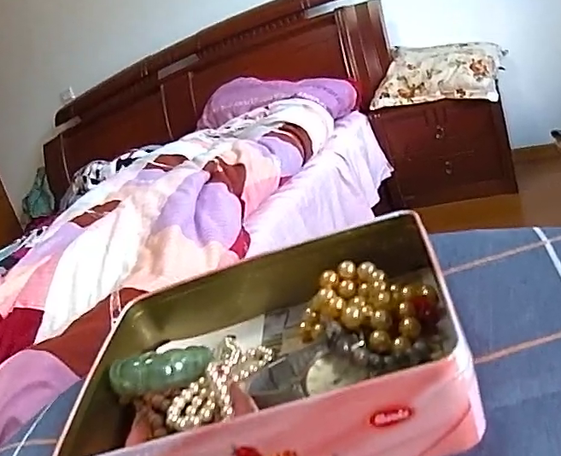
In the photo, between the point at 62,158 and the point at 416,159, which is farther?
the point at 62,158

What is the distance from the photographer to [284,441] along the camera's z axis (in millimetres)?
189

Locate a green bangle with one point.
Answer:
[161, 370]

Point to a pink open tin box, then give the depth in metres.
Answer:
[289,445], 0.190 metres

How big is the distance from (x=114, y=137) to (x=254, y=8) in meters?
0.98

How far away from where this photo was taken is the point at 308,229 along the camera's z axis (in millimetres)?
1341

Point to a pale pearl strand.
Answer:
(208,398)

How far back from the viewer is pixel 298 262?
0.33 metres

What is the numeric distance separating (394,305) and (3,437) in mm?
529

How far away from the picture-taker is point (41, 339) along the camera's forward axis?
82.1cm

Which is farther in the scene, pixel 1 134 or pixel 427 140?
pixel 1 134

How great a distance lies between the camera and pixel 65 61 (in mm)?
2887

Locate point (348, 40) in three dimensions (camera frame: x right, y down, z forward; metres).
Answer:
(0.251, -0.823, 2.172)

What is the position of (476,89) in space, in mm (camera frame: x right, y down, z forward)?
(710, -564, 1881)

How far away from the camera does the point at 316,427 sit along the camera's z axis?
18.5 centimetres

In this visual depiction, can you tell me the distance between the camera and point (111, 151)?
2.76 m

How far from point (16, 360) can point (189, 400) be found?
1.598ft

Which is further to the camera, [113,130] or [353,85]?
[113,130]

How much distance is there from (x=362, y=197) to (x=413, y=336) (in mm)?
1541

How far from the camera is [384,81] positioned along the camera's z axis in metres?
2.11
